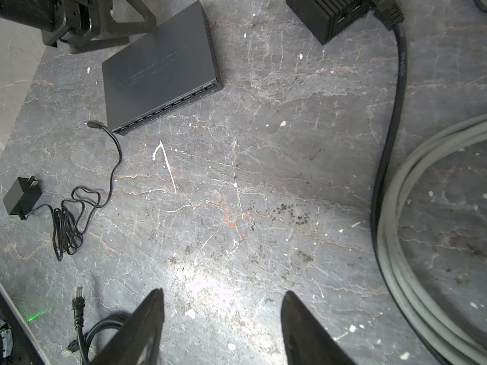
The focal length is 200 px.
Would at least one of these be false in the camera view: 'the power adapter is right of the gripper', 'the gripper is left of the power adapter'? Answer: yes
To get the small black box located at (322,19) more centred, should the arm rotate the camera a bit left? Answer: no
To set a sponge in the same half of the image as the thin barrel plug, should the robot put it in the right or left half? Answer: left
